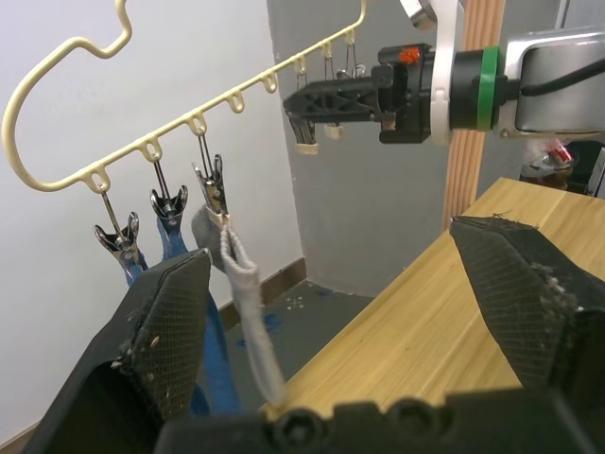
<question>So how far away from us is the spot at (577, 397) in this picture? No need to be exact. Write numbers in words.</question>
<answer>six centimetres</answer>
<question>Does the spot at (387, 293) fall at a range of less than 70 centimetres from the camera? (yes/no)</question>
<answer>yes</answer>
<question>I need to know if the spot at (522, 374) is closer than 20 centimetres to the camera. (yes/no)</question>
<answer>yes</answer>
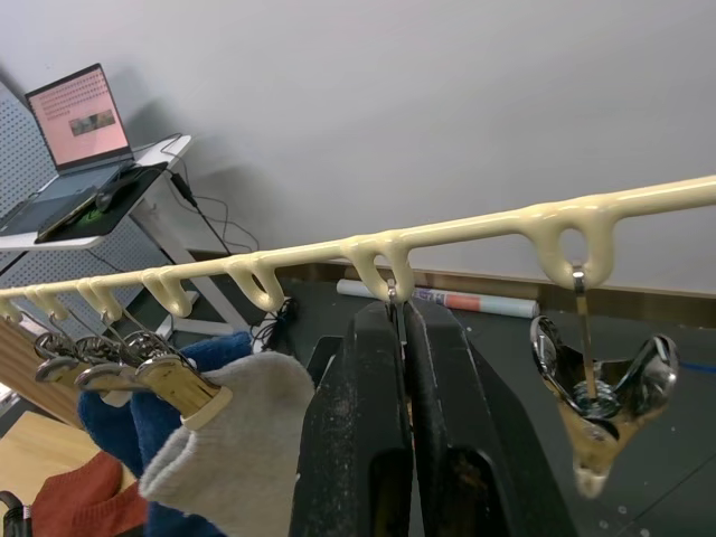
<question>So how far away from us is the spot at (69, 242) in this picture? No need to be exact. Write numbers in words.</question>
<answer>ninety-three centimetres</answer>
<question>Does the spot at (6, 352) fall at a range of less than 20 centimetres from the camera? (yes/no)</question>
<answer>no</answer>
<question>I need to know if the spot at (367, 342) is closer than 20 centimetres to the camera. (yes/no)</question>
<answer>yes</answer>
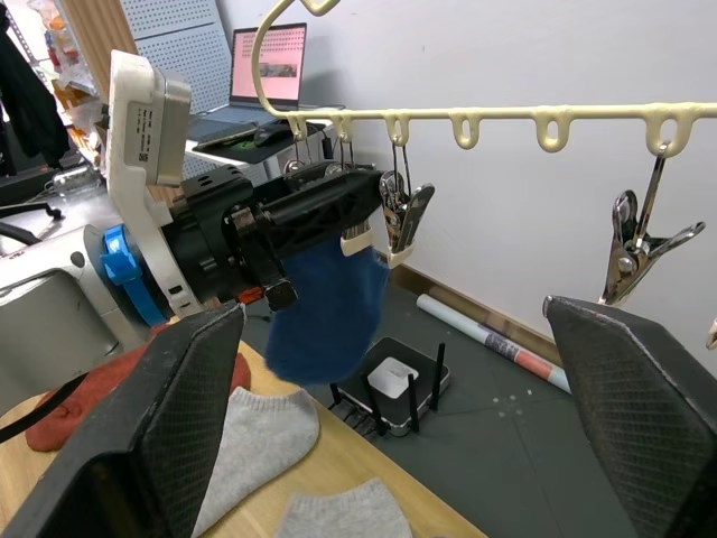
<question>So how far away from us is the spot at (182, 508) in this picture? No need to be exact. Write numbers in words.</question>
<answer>seven centimetres</answer>
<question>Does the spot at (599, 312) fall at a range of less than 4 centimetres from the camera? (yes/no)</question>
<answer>no</answer>
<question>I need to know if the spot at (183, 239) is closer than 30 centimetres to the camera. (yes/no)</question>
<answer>yes</answer>
